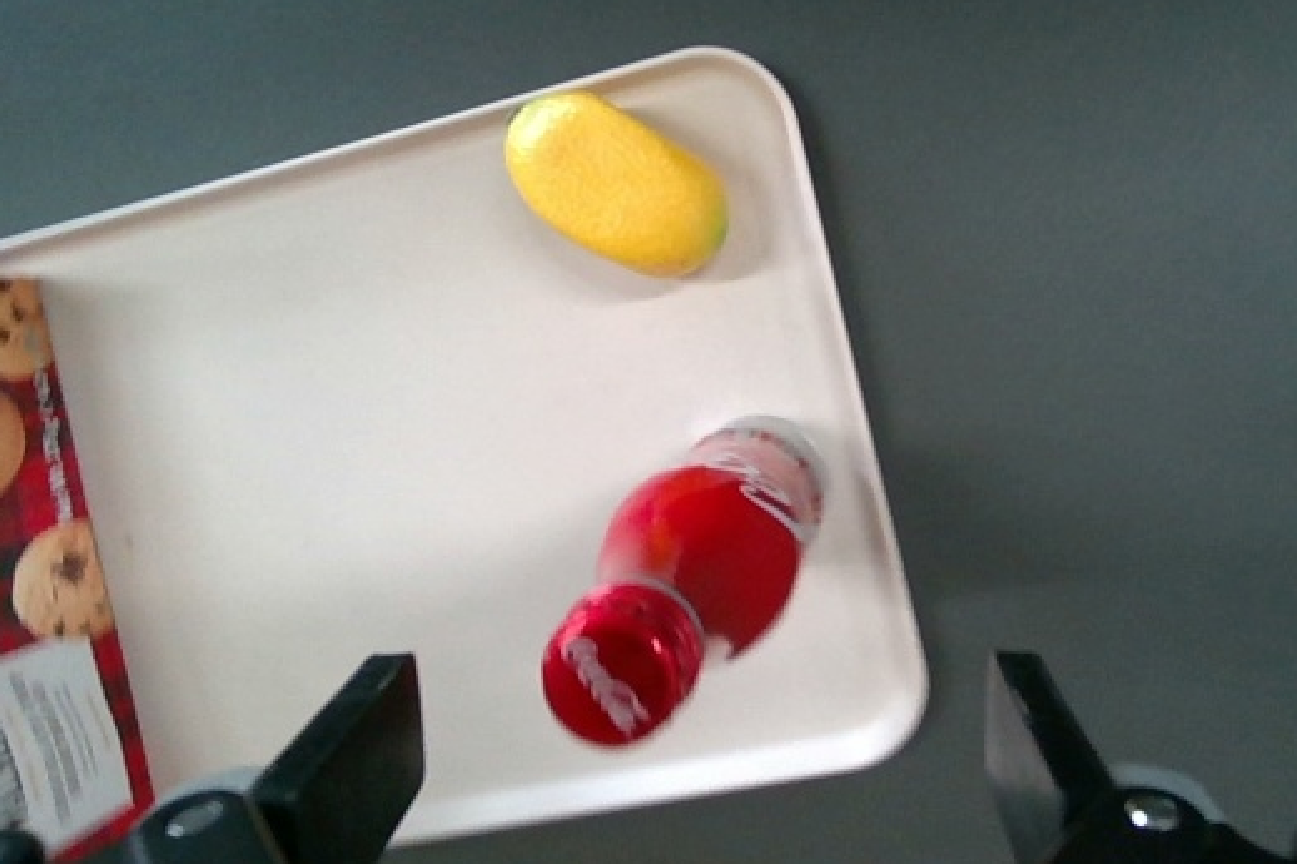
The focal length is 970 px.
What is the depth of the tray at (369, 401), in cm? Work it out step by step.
True span ~ 31.2 cm
Opposite edges: (115, 592), (857, 384)
Span in the image = sqrt((857 - 115)**2 + (592 - 384)**2) = 771 px
Distance from the camera = focal length * true span / span in the image = 970 * 31.2 / 771 = 39.3 cm
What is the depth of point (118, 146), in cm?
38.7
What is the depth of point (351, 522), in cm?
37.9
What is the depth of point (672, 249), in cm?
32.7
